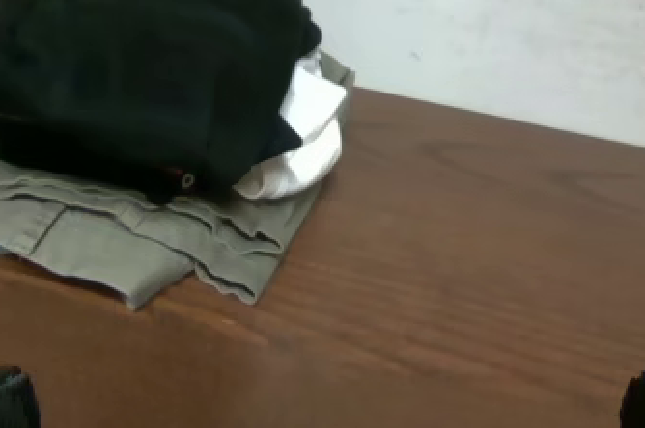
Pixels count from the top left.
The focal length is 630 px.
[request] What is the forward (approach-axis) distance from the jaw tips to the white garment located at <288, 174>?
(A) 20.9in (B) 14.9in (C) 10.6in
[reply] C
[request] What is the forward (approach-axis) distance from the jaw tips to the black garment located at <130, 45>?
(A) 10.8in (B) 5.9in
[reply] A
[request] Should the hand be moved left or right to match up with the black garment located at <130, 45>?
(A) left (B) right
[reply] A
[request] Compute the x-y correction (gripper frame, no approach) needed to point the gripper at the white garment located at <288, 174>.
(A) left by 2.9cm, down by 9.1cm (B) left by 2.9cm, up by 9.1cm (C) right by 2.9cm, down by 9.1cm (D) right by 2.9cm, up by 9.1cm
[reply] A
